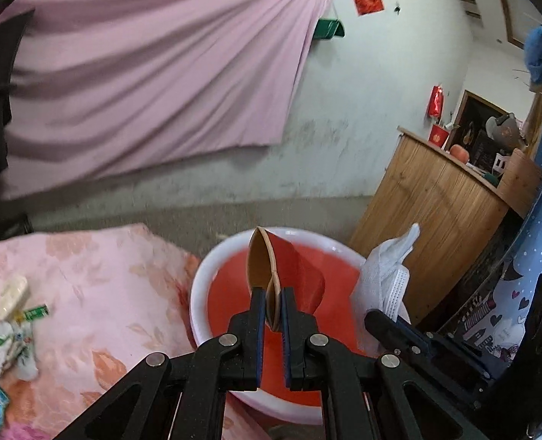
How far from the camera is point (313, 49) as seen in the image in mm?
950

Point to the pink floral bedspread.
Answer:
(97,283)

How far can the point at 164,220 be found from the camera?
1016mm

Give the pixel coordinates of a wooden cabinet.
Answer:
(433,222)

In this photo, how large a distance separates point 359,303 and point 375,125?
5.757 ft

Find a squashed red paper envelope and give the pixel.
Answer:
(292,268)

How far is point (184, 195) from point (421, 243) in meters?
1.025

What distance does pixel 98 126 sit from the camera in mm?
624

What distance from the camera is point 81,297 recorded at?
15.2cm

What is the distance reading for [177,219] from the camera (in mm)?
1047

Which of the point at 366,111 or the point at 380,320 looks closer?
the point at 380,320

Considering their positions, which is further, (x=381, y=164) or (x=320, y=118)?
(x=381, y=164)

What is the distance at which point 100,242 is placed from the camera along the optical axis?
21.4 centimetres

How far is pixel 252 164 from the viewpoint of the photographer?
3.957 feet

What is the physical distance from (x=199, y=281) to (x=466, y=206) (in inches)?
25.30

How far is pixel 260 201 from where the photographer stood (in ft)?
4.602

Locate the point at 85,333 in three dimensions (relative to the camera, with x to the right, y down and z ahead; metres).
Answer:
(-0.150, 0.088, 0.126)

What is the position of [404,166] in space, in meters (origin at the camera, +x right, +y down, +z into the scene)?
(0.390, -0.163, 0.591)

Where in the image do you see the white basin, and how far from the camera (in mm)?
(200, 283), 227 mm

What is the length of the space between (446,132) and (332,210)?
1070mm

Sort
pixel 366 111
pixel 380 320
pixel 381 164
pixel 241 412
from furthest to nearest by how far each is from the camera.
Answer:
1. pixel 381 164
2. pixel 366 111
3. pixel 241 412
4. pixel 380 320
